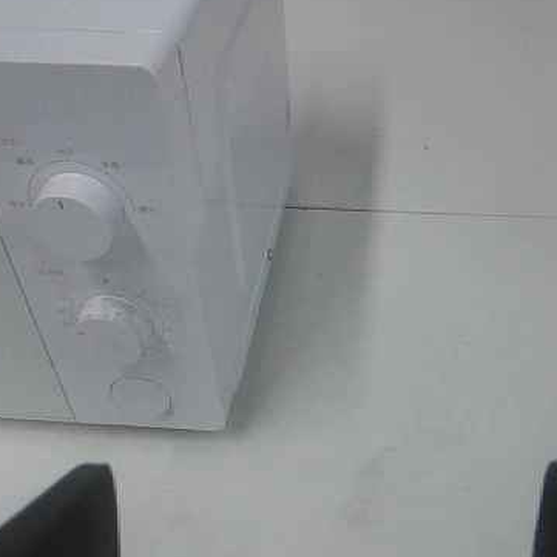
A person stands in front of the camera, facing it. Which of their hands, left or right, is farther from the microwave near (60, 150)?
Left
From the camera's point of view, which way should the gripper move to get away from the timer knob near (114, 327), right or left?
Right
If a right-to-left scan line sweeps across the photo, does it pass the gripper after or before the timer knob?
Before
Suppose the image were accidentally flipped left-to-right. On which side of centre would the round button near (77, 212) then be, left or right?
Right
